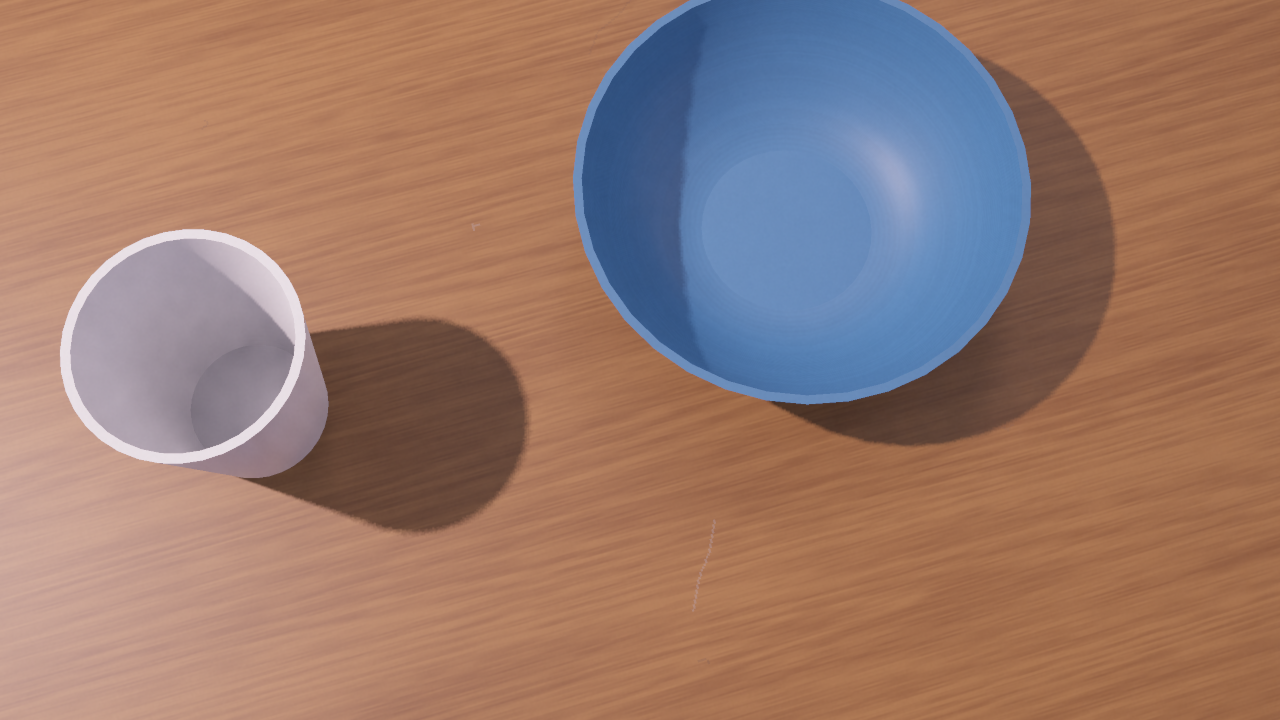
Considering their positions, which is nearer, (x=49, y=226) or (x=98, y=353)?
(x=98, y=353)

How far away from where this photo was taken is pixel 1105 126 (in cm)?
52.6

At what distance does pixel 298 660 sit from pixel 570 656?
0.308 feet

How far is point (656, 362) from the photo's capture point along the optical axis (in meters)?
0.499

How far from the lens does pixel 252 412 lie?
0.488m

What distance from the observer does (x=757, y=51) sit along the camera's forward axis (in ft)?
1.655

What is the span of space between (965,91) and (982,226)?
49 mm

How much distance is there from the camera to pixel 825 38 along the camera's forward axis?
501 mm

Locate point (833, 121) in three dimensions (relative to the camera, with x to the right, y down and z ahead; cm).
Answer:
(7.3, -9.0, 51.6)

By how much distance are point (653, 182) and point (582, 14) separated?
0.082 metres

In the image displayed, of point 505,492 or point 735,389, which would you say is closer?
point 735,389

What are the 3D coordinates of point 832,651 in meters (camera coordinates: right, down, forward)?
(0.067, 0.101, 0.473)

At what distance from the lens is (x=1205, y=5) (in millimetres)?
540

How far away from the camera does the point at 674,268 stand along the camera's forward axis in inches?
19.69

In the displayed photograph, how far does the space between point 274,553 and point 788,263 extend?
0.213 metres

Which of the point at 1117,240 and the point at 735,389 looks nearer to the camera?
the point at 735,389

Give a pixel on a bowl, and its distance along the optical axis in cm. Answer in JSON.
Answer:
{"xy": [802, 194], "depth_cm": 51.3}

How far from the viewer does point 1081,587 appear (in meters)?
0.479
